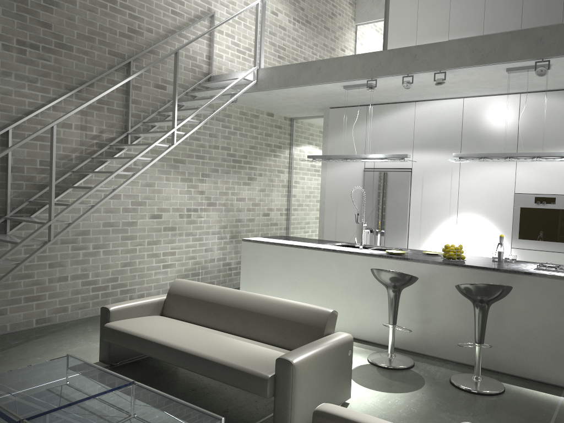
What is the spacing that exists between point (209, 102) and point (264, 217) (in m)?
2.97

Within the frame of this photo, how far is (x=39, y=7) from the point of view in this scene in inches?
206

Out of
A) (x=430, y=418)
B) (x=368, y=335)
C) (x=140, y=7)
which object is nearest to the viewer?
(x=430, y=418)

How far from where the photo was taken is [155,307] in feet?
15.3

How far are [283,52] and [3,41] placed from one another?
4.87m

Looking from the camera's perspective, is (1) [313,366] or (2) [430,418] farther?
(2) [430,418]

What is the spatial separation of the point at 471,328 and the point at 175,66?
4.24m

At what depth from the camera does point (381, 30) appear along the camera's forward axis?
1050 centimetres

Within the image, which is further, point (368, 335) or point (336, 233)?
point (336, 233)

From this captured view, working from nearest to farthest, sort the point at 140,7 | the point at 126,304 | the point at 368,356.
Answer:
the point at 126,304
the point at 368,356
the point at 140,7

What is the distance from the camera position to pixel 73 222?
15.4 feet

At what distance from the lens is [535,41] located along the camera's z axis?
4731mm

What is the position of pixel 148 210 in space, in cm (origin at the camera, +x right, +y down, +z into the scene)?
(-178, -1, 654)

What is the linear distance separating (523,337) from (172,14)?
5.77 m

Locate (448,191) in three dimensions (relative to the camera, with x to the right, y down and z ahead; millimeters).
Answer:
(2284, -269, 6719)

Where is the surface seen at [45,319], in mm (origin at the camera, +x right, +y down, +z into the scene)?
(-2642, 1205, 5468)

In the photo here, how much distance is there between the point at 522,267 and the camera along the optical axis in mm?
4676

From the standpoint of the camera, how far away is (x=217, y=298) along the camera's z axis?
14.4 ft

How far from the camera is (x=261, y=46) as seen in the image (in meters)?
6.73

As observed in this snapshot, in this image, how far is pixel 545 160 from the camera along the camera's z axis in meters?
4.86

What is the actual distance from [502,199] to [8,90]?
590 cm

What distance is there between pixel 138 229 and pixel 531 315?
4.65 metres

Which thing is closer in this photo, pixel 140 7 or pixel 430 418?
pixel 430 418
